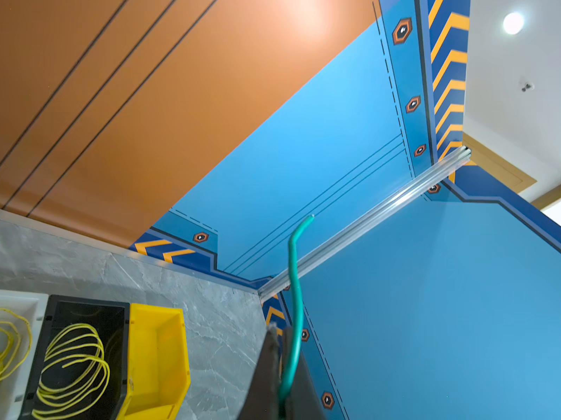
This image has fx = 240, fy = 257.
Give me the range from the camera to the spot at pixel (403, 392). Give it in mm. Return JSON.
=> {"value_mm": 688}
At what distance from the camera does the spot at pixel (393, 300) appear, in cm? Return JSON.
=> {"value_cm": 78.8}
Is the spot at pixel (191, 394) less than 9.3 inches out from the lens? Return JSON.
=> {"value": false}
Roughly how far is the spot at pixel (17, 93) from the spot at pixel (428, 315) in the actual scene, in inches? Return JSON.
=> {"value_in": 40.7}
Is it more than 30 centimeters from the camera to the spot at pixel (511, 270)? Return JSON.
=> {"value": true}
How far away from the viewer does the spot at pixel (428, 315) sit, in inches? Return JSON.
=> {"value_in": 28.5}
